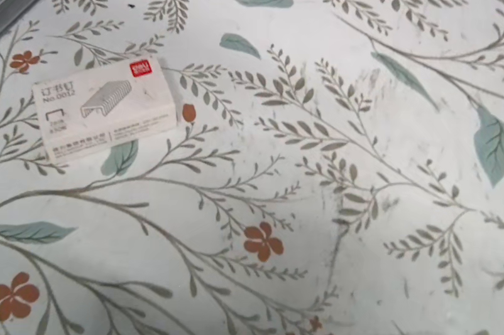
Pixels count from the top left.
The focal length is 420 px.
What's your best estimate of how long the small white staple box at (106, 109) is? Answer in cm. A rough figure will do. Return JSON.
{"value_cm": 5}
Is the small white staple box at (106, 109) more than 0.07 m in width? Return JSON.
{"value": false}
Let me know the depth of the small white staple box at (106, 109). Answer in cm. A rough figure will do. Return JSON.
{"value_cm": 17}
